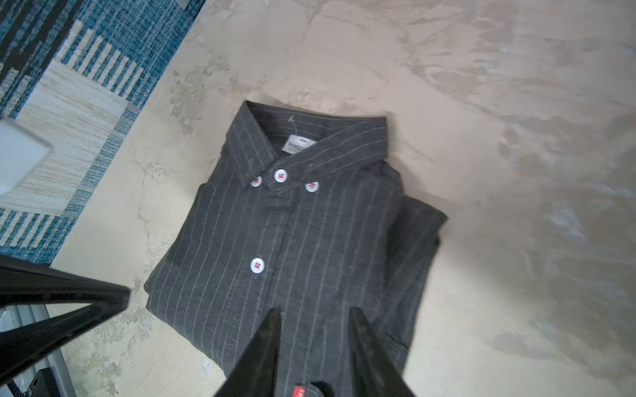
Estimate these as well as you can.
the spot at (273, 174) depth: 8.2 inches
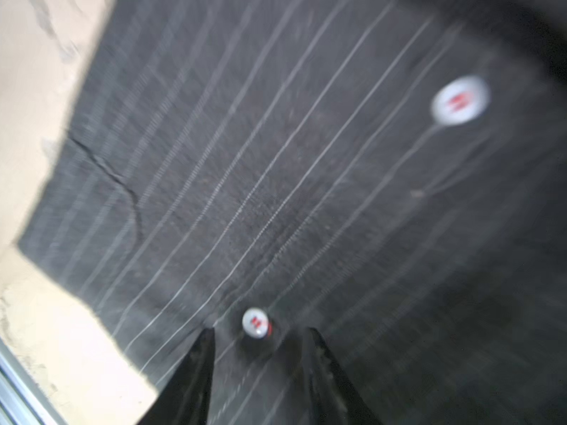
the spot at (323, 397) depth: 2.9 inches
